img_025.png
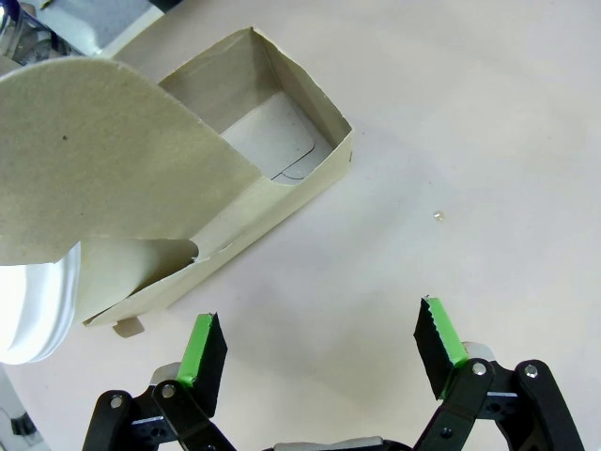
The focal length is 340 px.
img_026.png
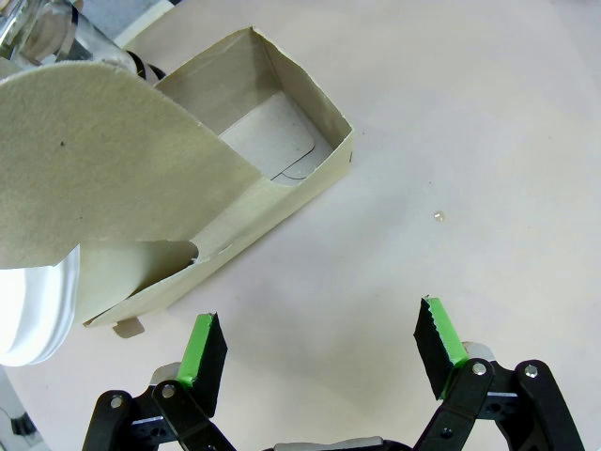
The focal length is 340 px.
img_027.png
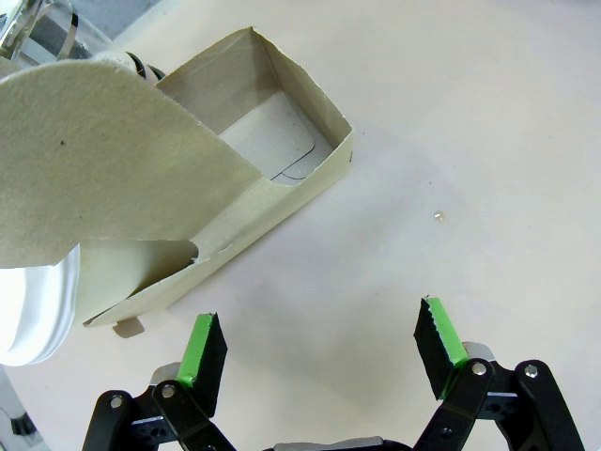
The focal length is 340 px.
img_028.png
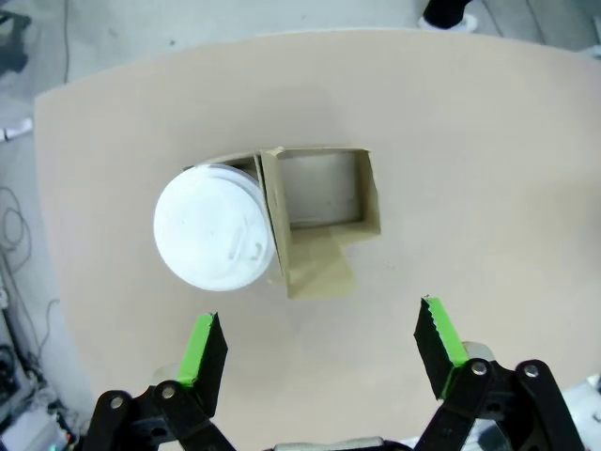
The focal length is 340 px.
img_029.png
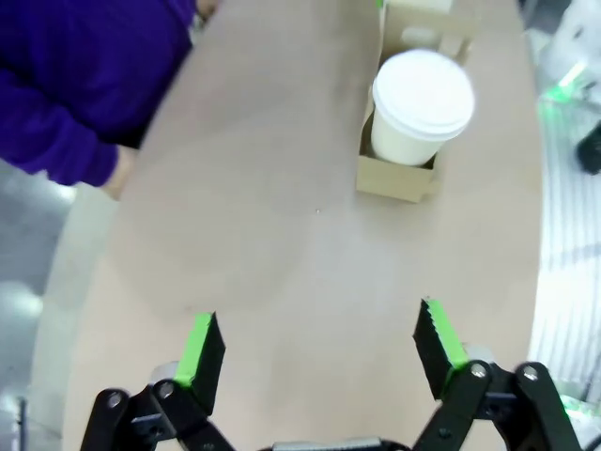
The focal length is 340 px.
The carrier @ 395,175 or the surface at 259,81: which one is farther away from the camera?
The surface at 259,81.
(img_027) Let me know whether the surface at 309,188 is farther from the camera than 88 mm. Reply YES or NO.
YES.
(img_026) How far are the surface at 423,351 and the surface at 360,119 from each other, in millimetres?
177 mm.
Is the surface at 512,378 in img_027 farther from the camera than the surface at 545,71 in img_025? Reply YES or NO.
NO.
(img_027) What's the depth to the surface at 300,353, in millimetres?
238 mm.
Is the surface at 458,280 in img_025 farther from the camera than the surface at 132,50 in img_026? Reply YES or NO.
NO.
